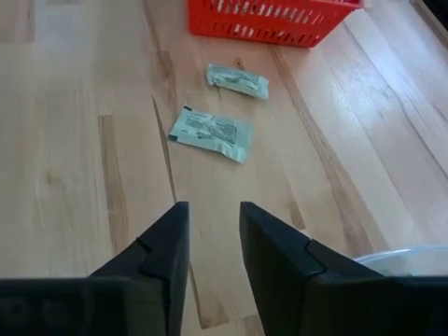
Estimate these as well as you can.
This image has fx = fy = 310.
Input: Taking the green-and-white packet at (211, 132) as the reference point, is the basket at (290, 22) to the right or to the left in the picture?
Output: right
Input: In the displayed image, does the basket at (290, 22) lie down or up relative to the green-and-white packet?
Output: up
